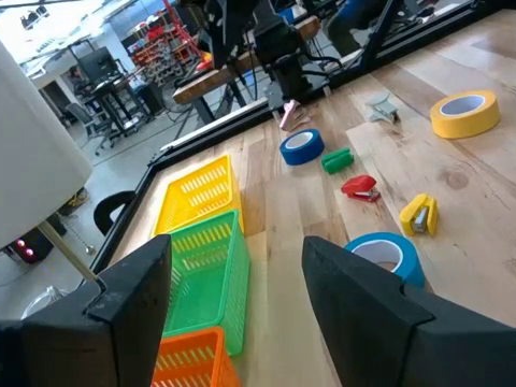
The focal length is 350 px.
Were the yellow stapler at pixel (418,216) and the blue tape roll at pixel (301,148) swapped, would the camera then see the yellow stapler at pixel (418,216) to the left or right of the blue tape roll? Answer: left
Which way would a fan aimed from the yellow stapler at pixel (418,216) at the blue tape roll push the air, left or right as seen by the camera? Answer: left
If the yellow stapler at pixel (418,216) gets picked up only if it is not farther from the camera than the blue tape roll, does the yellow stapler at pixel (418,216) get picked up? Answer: yes
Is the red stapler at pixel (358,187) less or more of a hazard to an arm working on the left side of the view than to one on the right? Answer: less
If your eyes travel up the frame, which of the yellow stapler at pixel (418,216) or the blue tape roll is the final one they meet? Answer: the blue tape roll
